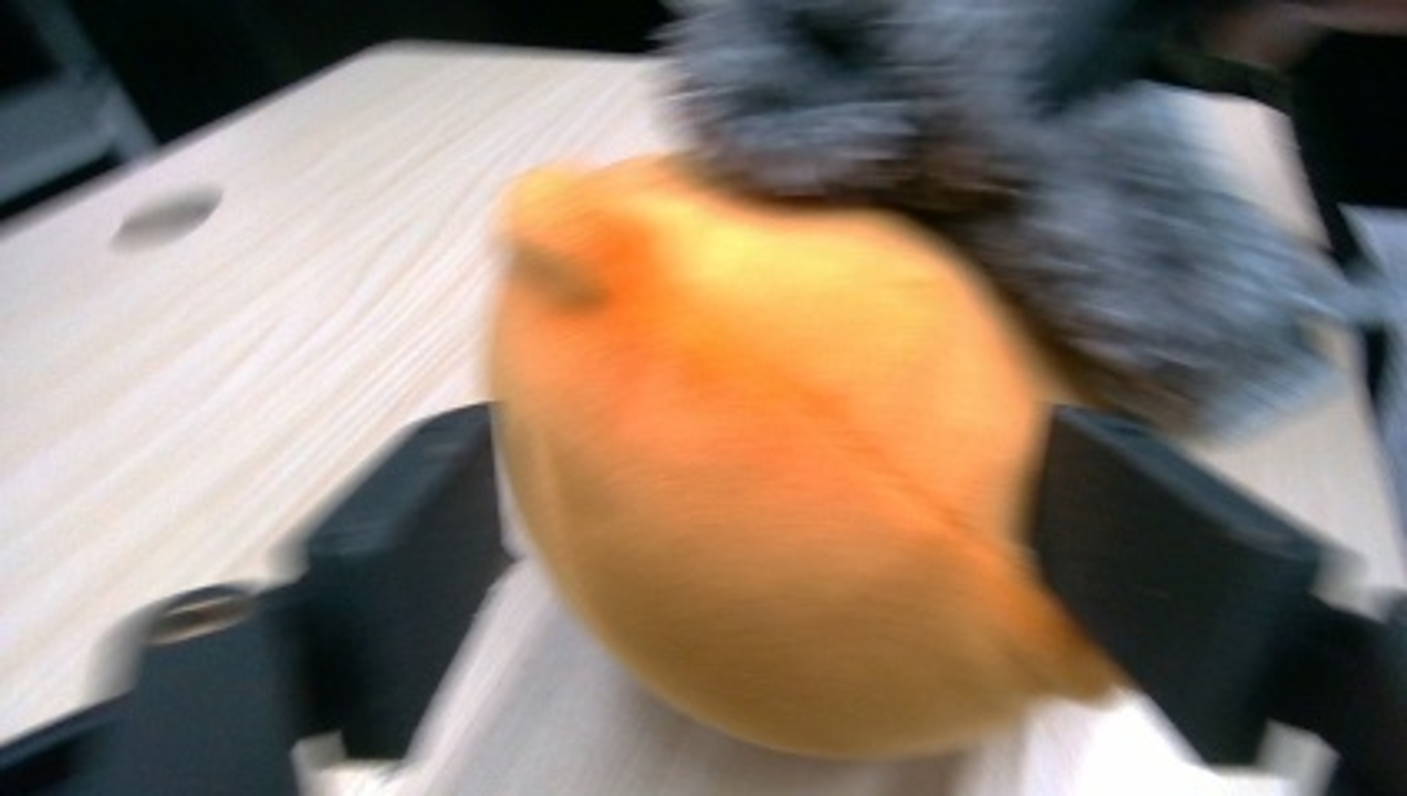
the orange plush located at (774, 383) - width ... 7.1 centimeters.
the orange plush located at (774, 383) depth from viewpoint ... 8.4 centimeters.
